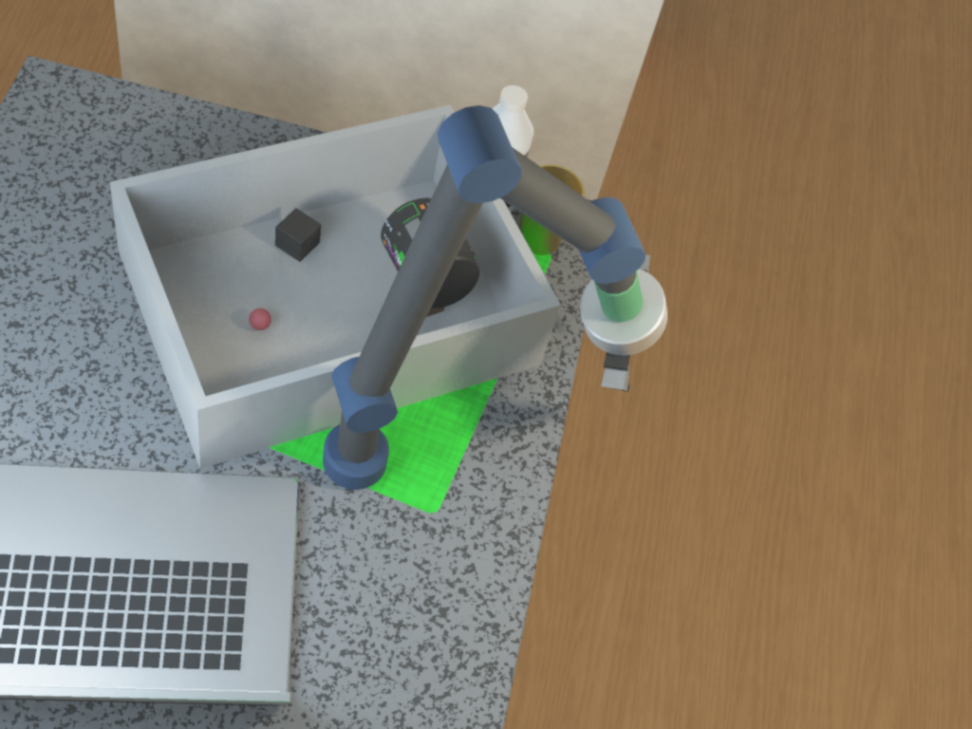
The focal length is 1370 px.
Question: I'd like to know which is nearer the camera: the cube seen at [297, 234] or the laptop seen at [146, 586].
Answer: the laptop

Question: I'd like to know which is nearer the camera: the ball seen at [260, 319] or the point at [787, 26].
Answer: the ball seen at [260, 319]

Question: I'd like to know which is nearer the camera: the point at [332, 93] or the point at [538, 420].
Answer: the point at [538, 420]

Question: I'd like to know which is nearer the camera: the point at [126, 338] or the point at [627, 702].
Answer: the point at [126, 338]

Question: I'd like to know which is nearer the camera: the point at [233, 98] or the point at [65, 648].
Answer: the point at [65, 648]

